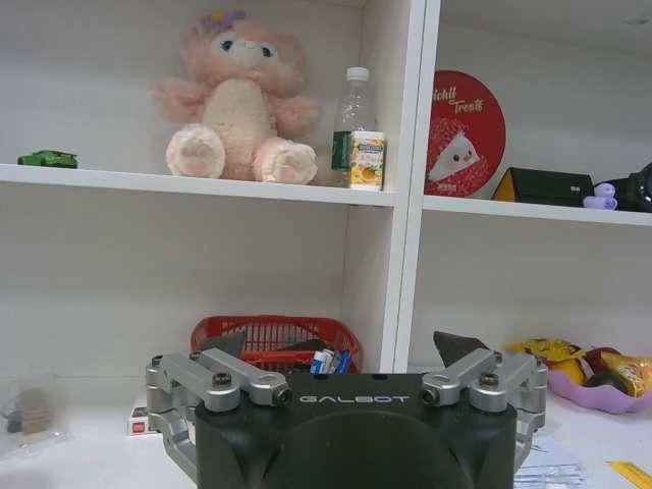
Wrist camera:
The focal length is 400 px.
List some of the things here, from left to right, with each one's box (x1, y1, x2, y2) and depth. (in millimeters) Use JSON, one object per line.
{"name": "clear plastic bag", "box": [0, 374, 69, 459], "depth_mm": 527}
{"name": "green toy car", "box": [17, 150, 77, 169], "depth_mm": 480}
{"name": "small white box", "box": [127, 394, 158, 436], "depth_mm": 530}
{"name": "pink teddy bear", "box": [153, 12, 321, 184], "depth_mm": 563}
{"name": "red plastic basket", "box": [191, 316, 362, 373], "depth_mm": 721}
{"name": "clear plastic bottle", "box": [331, 67, 375, 187], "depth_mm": 569}
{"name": "black box", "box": [492, 167, 593, 207], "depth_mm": 682}
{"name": "yellow snack bag", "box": [505, 338, 586, 363], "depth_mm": 741}
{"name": "purple bowl", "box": [549, 371, 652, 414], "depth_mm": 658}
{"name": "purple rubber duck", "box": [583, 183, 618, 211], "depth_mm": 612}

